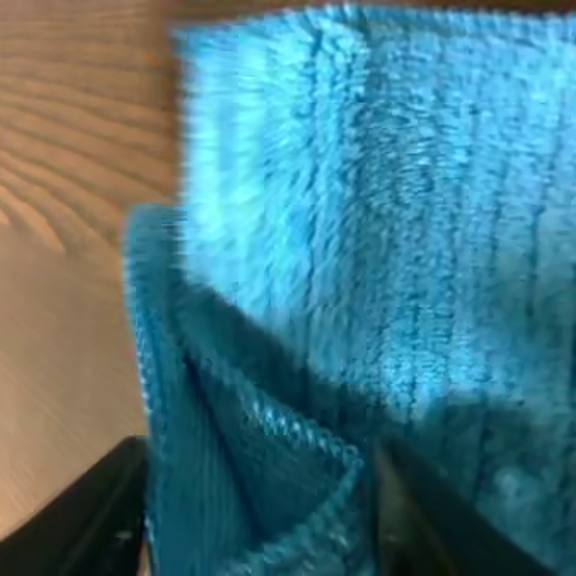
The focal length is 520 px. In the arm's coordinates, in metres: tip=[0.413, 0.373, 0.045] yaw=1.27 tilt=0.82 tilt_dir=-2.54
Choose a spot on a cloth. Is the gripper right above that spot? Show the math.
Cloth: pixel (461, 311)
Going straight down, the gripper lands at: (388, 428)
Offset right in the picture ≈ 0.023 m
Offset up in the picture ≈ 0.030 m
Picture right, in the arm's axes = (cos(yaw), sin(yaw)) = (cos(1.27), sin(1.27)) = (0.296, 0.955)
Picture up, in the arm's axes = (-sin(yaw), cos(yaw)) = (-0.955, 0.296)
Move = offset right * picture right + offset up * picture up = 0.023 * (0.296, 0.955) + 0.030 * (-0.955, 0.296) = (-0.022, 0.031) m
Goal = tip + move = (0.413, 0.373) + (-0.022, 0.031) = (0.391, 0.404) m
Distance to move = sqrt((-0.022)^2 + 0.031^2) = 0.038 m
Lined up (within 0.02 m)? 0.038 >= 0.02, so no
